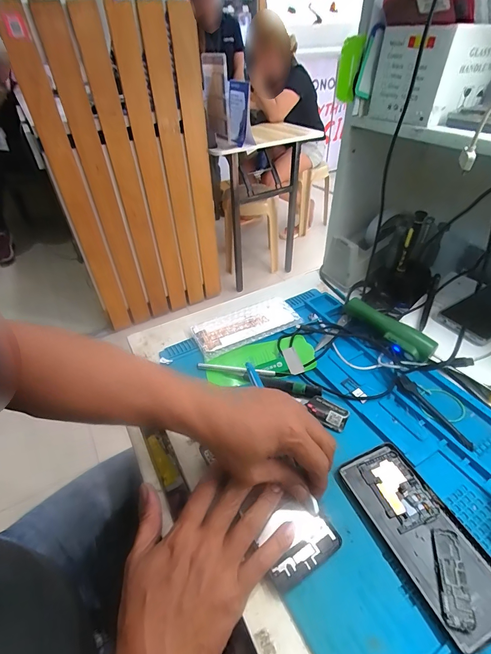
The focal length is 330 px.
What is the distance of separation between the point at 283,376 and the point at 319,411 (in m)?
0.067

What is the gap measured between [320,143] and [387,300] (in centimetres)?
182.8

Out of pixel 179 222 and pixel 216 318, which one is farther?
pixel 179 222

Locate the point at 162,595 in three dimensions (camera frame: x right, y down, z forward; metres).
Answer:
(-0.067, 0.215, 0.264)

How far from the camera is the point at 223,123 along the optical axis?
134.7 centimetres

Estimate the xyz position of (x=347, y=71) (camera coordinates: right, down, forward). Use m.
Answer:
(0.132, -0.331, 0.426)

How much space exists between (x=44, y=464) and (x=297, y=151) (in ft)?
5.558

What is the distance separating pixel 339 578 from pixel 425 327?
35.3cm

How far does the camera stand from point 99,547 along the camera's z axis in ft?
1.545

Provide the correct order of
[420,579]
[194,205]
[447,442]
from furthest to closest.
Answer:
[194,205] > [447,442] > [420,579]

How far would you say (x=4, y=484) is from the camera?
4.009ft

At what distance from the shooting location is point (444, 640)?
0.256 m

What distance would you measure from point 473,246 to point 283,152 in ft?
5.322

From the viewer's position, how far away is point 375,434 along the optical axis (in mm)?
387

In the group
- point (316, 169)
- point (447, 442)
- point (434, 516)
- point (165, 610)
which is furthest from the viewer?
point (316, 169)

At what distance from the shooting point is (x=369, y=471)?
355 millimetres

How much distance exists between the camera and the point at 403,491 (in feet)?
1.105

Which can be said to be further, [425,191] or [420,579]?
[425,191]

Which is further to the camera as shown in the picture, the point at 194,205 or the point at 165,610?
the point at 194,205

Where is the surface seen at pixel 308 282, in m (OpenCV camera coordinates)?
(0.120, -0.085, 0.631)

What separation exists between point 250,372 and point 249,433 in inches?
5.28

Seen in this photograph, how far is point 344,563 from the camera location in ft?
0.970

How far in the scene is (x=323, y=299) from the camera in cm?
58.8
